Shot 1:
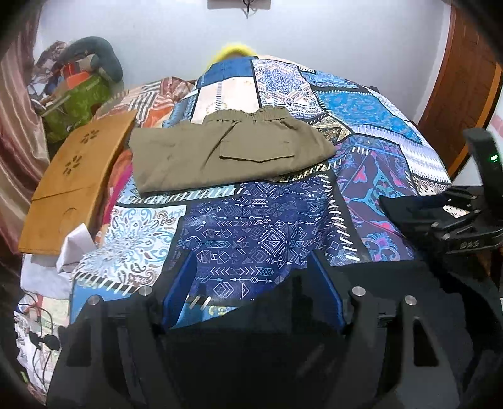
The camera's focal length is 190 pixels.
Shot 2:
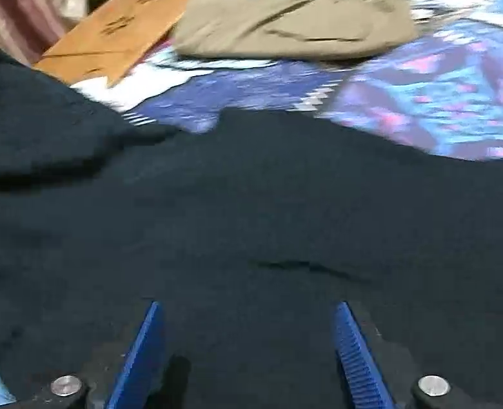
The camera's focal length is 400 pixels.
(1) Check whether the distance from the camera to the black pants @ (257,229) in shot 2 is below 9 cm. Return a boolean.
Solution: False
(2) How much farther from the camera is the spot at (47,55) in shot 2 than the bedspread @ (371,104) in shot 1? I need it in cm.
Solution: 36.3 cm.
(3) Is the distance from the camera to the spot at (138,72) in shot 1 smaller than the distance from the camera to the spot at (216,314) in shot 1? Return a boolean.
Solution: False
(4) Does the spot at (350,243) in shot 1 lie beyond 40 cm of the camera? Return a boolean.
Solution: False
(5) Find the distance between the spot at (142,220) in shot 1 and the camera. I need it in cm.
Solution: 24.2 cm.
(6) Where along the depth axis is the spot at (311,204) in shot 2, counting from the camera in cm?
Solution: 19.6 cm.
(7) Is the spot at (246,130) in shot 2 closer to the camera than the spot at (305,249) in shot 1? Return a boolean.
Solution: False
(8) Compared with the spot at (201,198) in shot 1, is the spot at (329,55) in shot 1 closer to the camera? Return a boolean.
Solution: False
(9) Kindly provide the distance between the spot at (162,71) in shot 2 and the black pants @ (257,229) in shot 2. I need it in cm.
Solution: 39.4 cm.
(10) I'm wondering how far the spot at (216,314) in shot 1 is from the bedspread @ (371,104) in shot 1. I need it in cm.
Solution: 62.1 cm.
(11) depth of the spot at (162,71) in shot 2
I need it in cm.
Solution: 51.2 cm.
